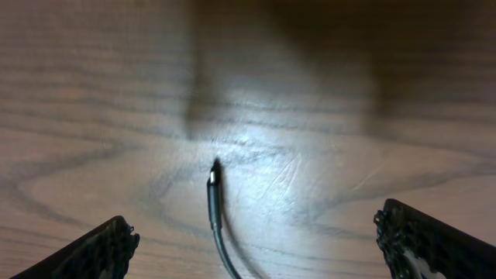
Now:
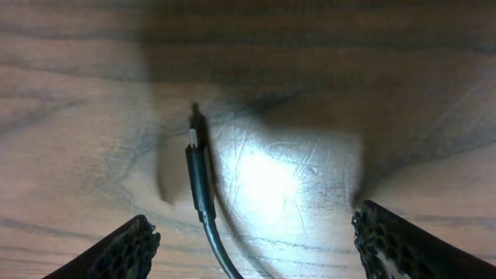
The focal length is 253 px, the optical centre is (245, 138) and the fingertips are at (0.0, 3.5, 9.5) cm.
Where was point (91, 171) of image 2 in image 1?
[138, 190]
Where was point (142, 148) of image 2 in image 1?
[176, 178]
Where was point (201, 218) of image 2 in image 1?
[212, 227]
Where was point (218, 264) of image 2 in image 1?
[220, 262]
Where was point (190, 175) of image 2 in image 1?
[208, 199]
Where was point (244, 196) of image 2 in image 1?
[241, 214]
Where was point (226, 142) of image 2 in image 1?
[233, 178]
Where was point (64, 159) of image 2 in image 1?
[121, 181]
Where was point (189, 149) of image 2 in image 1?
[209, 183]
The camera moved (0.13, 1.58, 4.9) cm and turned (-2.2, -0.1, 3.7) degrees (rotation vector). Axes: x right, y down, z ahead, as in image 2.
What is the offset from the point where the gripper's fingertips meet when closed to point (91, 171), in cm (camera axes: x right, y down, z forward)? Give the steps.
Same point in image 1: (138, 190)
Lens distortion: small
Without the rotation = (138, 190) rotated by (2.2, 0.1, -3.7) degrees = (143, 187)
Disparity in x = 143 - 91 = 52 px
Pixels from centre = 143 - 245 = -102 px
Depth = (focal length · move right - pixels from centre · move ahead) / disparity = (253 · 0.13 - (-102) · 4.9) / 52 = (32.89 - (-499.8)) / 52 = 532.69 / 52 = 10.2 cm
Right of the camera = (x - centre x) · depth / focal length = (91 - 245) · 10.2 / 253 = -6.2 cm
Down from the camera = (y - centre y) · depth / focal length = (171 - 138) · 10.2 / 253 = 1.3 cm
Offset = (right, down, depth) - fingertips = (-6.2, 1.3, 10.2) - (0.0, 3.5, 9.5) = (-6.2, -2.2, 0.7) cm
Between the fingers? no
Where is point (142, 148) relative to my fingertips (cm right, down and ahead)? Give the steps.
Same point in image 1: (176, 178)
Lens distortion: small
Without the rotation = (176, 178) rotated by (2.2, 0.1, -3.7) degrees = (179, 172)
Disparity in x = 179 - 142 = 37 px
Pixels from centre = 179 - 245 = -66 px
Depth = (focal length · move right - pixels from centre · move ahead) / disparity = (253 · 0.13 - (-66) · 4.9) / 37 = (32.89 - (-323.4)) / 37 = 356.29 / 37 = 9.6 cm
Right of the camera = (x - centre x) · depth / focal length = (142 - 245) · 9.6 / 253 = -3.9 cm
Down from the camera = (y - centre y) · depth / focal length = (148 - 138) · 9.6 / 253 = 0.4 cm
Offset = (right, down, depth) - fingertips = (-3.9, 0.4, 9.6) - (0.0, 3.5, 9.5) = (-3.9, -3.1, 0.1) cm
Between the fingers? no
